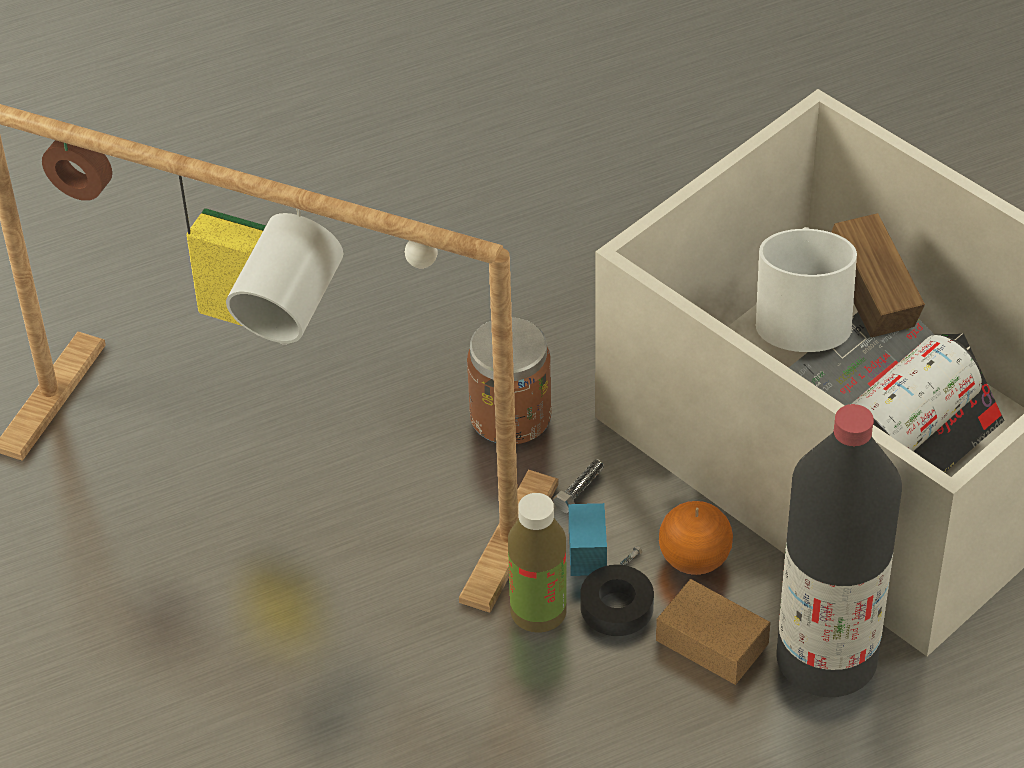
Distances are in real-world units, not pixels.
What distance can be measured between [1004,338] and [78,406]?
2.874 feet

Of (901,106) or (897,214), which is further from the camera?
(901,106)

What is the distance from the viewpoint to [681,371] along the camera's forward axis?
2256mm

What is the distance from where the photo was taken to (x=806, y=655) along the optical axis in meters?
2.159

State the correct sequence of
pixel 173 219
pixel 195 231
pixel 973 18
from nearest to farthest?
1. pixel 195 231
2. pixel 173 219
3. pixel 973 18

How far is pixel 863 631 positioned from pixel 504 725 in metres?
0.315

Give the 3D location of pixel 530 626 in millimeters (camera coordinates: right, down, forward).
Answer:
(16, 213, 2240)

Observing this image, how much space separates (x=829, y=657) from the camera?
7.053 ft

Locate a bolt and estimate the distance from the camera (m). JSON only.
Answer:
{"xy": [577, 486], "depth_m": 2.339}

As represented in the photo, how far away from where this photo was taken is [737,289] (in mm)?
2460

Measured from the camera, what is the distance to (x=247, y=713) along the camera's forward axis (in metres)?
2.194

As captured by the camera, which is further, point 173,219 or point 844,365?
point 173,219

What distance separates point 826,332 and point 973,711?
35.8 cm

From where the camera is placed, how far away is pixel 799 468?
2.048 meters

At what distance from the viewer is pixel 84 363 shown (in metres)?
2.460

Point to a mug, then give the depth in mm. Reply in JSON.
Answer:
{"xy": [285, 278], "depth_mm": 2077}

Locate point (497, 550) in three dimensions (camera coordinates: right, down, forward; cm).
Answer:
(-1.3, 14.9, 229.3)

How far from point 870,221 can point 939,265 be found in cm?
8.8

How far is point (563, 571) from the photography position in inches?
86.76
